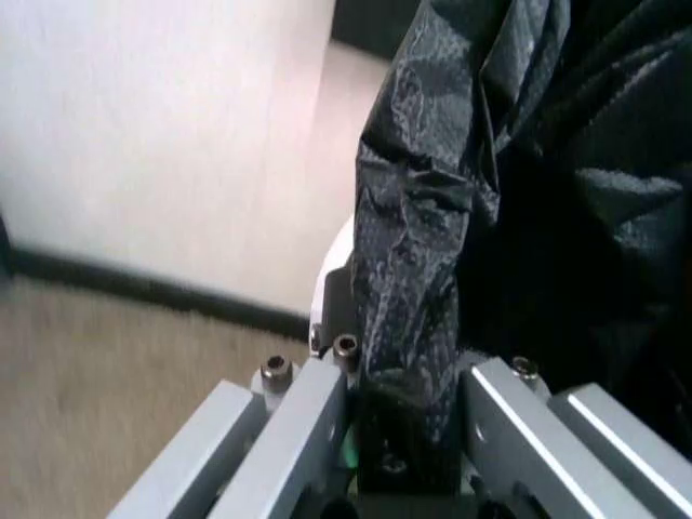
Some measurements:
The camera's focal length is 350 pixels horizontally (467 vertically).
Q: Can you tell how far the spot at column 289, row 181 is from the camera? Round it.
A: Around 47 cm.
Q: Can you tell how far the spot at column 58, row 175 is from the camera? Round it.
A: Around 46 cm.
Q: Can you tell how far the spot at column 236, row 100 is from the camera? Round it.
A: Around 41 cm.
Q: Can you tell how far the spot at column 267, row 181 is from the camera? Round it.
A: Around 47 cm.
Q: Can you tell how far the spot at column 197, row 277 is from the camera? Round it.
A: Around 56 cm.
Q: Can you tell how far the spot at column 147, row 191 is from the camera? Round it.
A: Around 48 cm.
